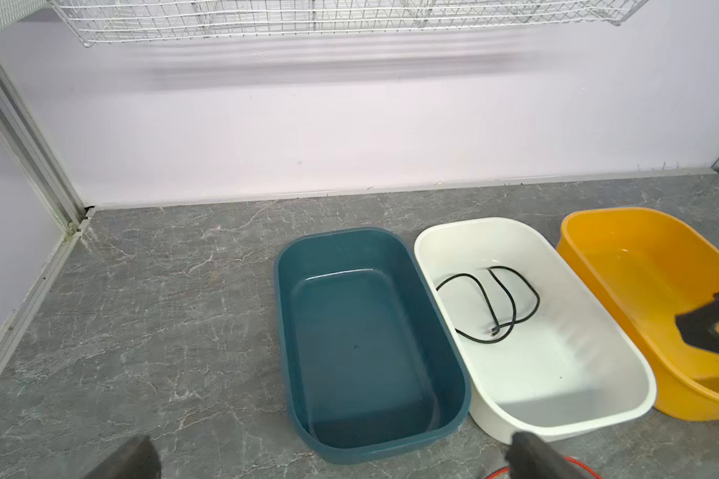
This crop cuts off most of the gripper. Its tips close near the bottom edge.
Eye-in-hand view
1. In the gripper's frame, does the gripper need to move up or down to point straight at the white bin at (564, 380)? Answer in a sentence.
To aim directly at the white bin at (564, 380), the end effector must shift, in its own frame, down.
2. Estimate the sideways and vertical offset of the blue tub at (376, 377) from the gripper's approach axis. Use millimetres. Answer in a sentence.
To center the blue tub at (376, 377) on the tool axis, the gripper moves 59 mm to the right and 193 mm down.
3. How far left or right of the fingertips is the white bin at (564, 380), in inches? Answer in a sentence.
To be in line with the white bin at (564, 380), the fingertips should slide 10.2 in to the right.
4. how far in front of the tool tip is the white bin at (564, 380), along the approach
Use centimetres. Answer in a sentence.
The fingertips would draw even with the white bin at (564, 380) after a forward move of 21.7 cm.
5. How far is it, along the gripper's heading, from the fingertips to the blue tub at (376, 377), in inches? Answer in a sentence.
The gripper's remaining advance to be level with the blue tub at (376, 377) is 8.8 in.
